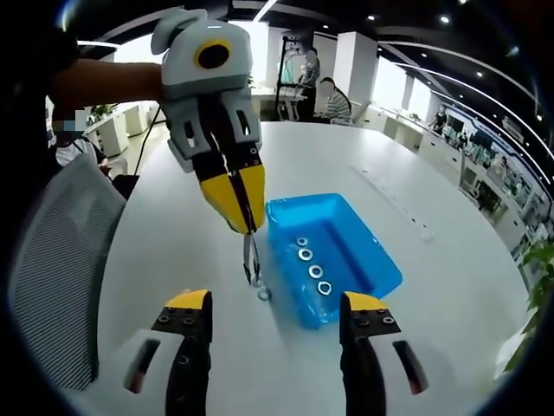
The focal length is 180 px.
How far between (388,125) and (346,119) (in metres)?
1.193

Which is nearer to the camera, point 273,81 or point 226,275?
point 226,275

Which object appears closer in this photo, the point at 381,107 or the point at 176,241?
the point at 176,241

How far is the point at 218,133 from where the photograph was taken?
0.141 meters

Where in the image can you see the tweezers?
[248, 250]

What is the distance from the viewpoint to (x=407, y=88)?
320.1cm

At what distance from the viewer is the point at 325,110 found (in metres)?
1.947

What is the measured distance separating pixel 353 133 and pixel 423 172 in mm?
396

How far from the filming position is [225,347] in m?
0.145

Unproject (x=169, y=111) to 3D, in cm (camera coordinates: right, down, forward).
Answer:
(-8.9, -8.2, 11.3)

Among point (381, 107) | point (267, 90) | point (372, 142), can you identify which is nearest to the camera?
point (372, 142)

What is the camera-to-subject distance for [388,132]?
8.002 ft

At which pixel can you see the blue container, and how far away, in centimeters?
(345, 232), 26.1 centimeters

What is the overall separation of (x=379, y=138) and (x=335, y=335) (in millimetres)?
980

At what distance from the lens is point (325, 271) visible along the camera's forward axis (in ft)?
0.742

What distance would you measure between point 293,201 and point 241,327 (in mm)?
175

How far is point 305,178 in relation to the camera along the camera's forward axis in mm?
400

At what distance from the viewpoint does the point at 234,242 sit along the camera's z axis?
0.831ft

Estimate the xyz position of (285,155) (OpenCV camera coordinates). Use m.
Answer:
(0.020, -0.154, 0.486)
